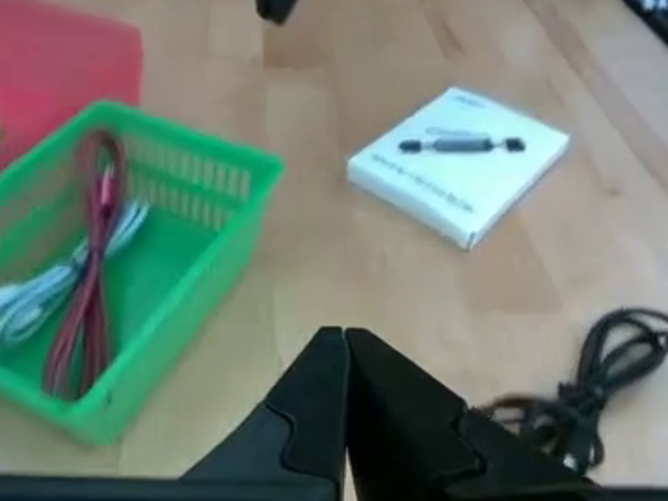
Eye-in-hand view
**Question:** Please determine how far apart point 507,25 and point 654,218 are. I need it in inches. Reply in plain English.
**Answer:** roughly 9.4 inches

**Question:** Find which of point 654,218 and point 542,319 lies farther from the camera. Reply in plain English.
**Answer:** That would be point 654,218.

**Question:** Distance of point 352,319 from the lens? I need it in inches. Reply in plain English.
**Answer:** Depth: 11.5 inches.

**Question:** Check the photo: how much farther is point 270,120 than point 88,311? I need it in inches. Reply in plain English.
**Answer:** By about 5.2 inches.

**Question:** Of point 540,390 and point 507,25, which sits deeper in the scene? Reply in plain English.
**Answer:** My answer is point 507,25.

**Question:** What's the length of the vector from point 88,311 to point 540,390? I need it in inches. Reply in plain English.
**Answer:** That's roughly 8.1 inches.

